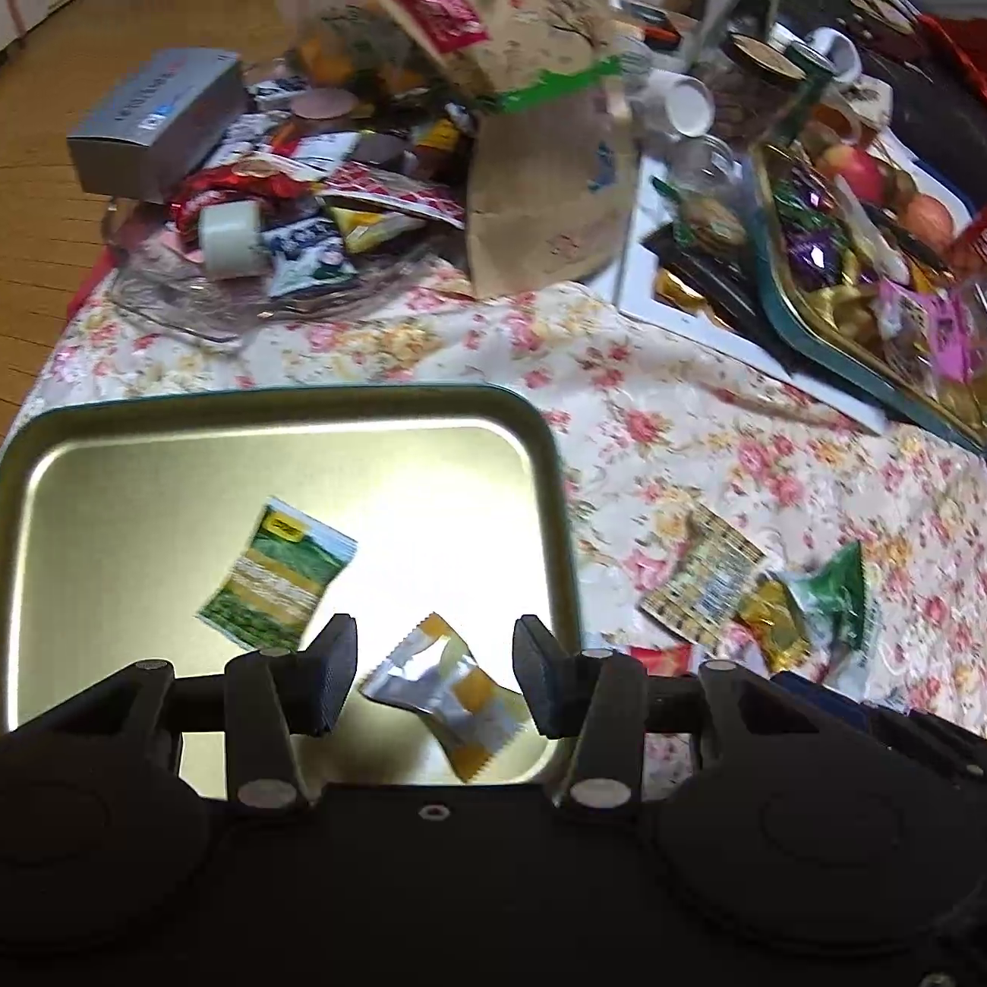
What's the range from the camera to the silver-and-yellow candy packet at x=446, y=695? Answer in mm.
From the lens, the silver-and-yellow candy packet at x=446, y=695 is about 249mm away.
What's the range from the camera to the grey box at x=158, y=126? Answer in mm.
From the lens, the grey box at x=158, y=126 is about 271mm away.
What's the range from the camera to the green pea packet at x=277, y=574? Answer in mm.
From the lens, the green pea packet at x=277, y=574 is about 264mm away.
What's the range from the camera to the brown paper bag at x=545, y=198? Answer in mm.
From the lens, the brown paper bag at x=545, y=198 is about 293mm away.
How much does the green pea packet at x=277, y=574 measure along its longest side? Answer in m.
In real life, the green pea packet at x=277, y=574 is about 0.073m long.
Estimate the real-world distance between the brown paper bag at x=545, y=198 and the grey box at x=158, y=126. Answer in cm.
The 3D distance between the brown paper bag at x=545, y=198 and the grey box at x=158, y=126 comes to 24.9cm.
